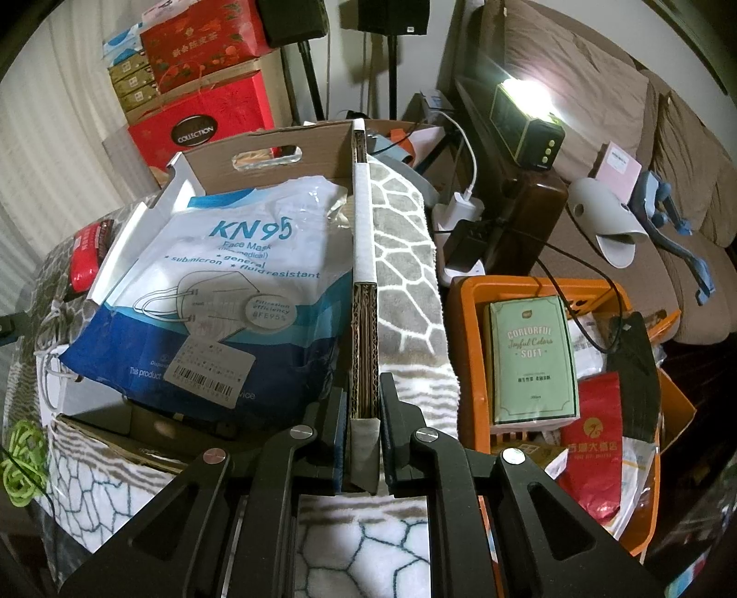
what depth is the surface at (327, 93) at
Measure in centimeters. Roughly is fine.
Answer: The depth is 77 cm.
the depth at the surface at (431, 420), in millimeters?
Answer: The surface at (431, 420) sits about 151 mm away.
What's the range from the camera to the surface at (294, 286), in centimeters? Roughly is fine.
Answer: Maybe 17 cm.
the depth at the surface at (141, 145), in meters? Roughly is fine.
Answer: 0.43 m, roughly.
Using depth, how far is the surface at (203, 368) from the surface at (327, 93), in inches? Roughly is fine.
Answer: Straight line: 40 in.
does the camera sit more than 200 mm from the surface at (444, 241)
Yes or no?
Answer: Yes
